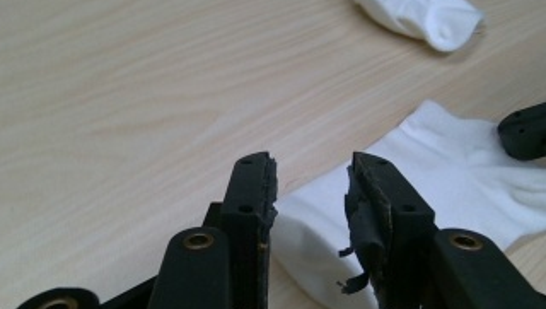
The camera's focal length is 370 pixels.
Which is at less depth: point (x=319, y=9) or the sock at (x=447, y=181)? Answer in a sentence.
Answer:
Of point (x=319, y=9) and the sock at (x=447, y=181), the lower depth value goes to the sock at (x=447, y=181).
Which has the larger depth value, point (x=458, y=67) or point (x=335, y=265)? Answer in a sentence.
Answer:
Measured from the camera, the farther of point (x=458, y=67) and point (x=335, y=265) is point (x=458, y=67).
How far is point (x=17, y=33) from where the picture was taken? Answer in a sentence.
Answer:
From the viewpoint of this photo, point (x=17, y=33) is 227 millimetres away.
Camera-to-point (x=241, y=192) range? Answer in a sentence.
Answer:
The distance between the lens and point (x=241, y=192) is 85 millimetres.
camera to point (x=63, y=174) longer than camera to point (x=246, y=176)?
Answer:
yes
